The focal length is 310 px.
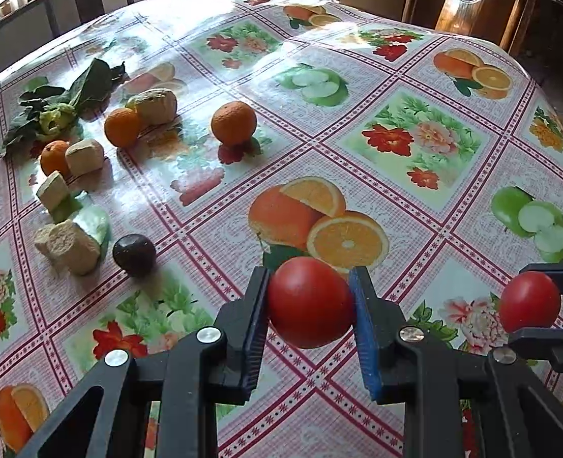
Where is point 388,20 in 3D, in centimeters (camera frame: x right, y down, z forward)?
(15.0, -29.8, 35.8)

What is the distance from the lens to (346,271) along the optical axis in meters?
0.179

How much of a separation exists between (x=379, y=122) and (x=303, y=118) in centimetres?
6.6

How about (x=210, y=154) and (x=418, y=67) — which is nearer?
(x=210, y=154)

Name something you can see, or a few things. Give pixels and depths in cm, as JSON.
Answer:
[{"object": "red tomato", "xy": [310, 302], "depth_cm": 9.9}, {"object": "fruit-patterned cloth", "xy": [426, 146], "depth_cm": 22.9}, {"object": "dark plum", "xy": [135, 254], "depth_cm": 17.0}]

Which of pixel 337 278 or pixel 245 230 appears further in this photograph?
pixel 245 230

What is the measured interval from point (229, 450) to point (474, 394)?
12.0 cm

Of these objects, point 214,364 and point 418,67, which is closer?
point 214,364

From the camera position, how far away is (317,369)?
0.149 m

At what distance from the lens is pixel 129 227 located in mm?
204

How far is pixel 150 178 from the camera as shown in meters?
0.228

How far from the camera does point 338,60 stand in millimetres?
293

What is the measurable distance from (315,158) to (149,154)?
0.456 feet

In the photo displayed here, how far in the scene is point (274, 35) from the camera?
34.6 centimetres

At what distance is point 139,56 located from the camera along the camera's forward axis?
1.051 feet

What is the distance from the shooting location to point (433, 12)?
0.836 meters

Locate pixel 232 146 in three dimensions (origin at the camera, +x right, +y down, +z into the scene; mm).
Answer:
(-40, -65, 244)

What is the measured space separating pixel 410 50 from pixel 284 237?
0.259 m
